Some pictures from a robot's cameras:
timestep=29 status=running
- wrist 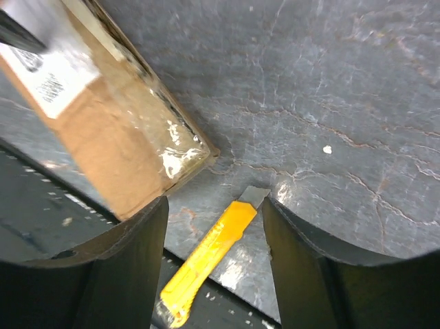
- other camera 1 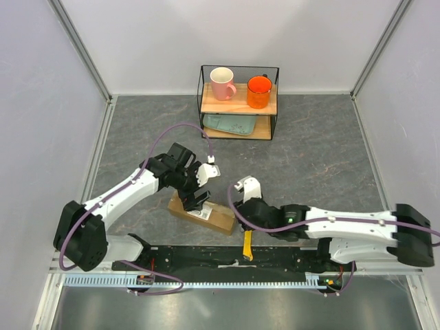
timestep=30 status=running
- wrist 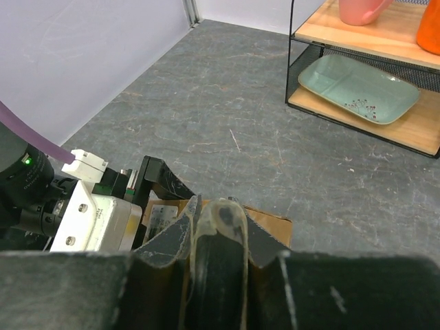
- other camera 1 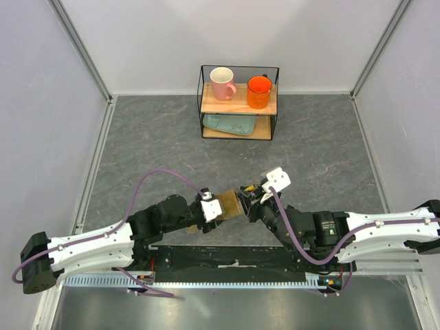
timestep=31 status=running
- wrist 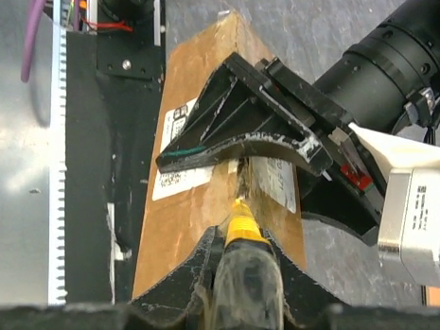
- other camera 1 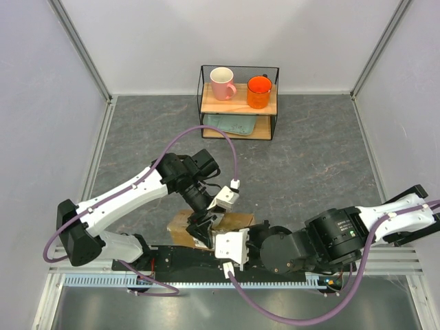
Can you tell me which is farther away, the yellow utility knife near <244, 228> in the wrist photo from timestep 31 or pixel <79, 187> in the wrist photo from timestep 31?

pixel <79, 187> in the wrist photo from timestep 31

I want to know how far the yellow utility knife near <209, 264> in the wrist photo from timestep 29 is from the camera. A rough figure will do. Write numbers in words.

two hundred twenty-seven millimetres

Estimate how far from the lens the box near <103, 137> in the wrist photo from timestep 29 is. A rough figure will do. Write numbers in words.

one hundred sixty-seven millimetres

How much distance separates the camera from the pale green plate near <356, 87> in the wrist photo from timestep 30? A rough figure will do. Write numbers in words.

five hundred fifty-seven millimetres

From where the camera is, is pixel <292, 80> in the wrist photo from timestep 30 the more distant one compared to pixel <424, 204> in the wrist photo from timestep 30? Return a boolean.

true

